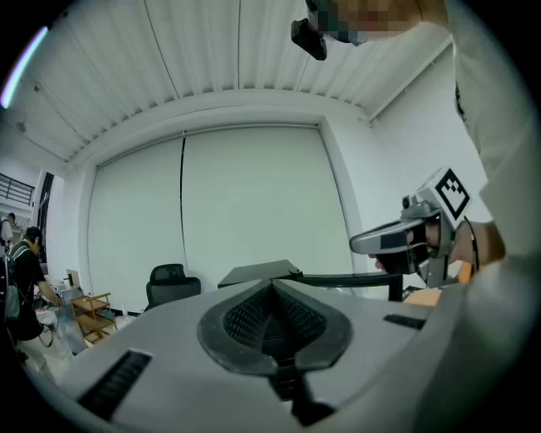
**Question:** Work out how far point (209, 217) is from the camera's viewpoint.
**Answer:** About 46.4 in

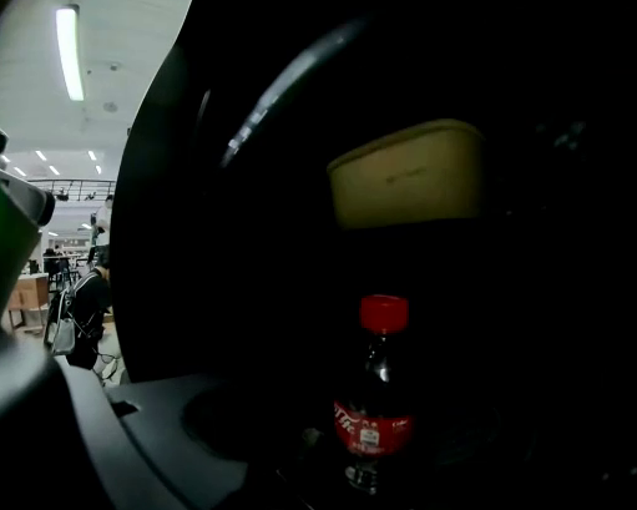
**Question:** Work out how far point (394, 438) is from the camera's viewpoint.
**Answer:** About 2.5 in

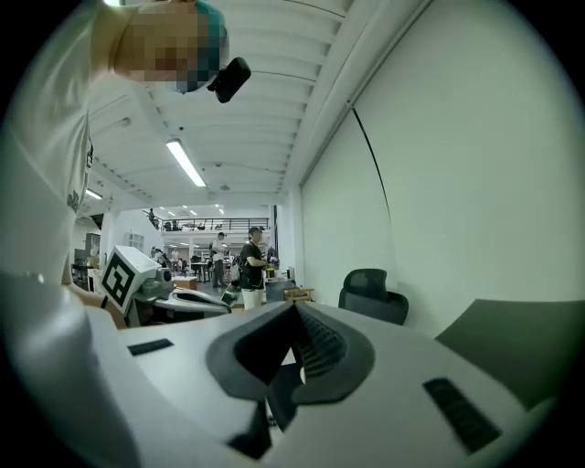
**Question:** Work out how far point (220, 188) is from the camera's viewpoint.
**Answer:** About 97.1 in

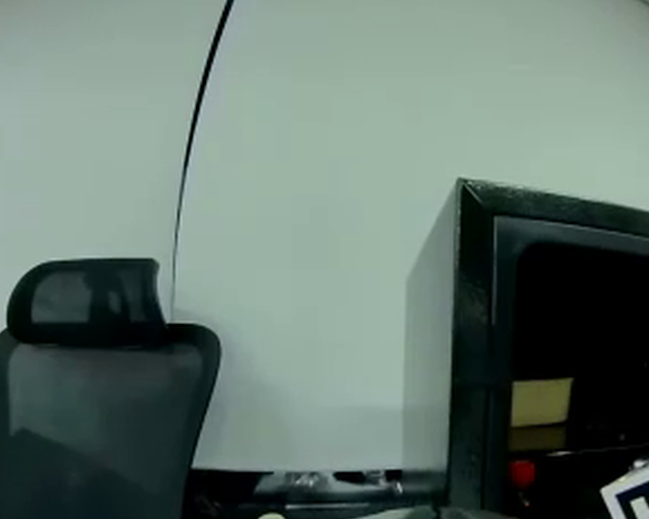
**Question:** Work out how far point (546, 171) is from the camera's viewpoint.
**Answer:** About 33.6 in

